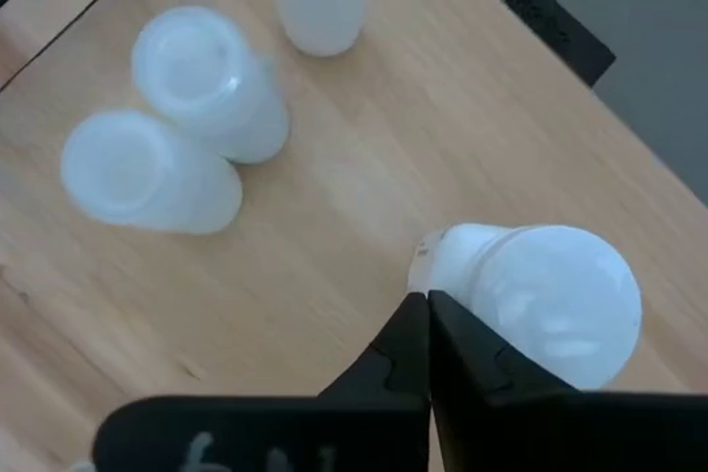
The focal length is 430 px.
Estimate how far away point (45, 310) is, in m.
0.310
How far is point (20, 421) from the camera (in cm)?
30.7
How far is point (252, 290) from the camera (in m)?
0.173
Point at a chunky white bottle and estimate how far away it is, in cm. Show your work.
Location: (321, 21)
Edge pixels: (285, 28), (361, 28)
Size in pixels = 361 − 285 = 76 px
Physical size ≈ 2.9 cm
Depth = focal length × physical size / size in pixels = 430 × 2.9 / 76 = 16.4 cm
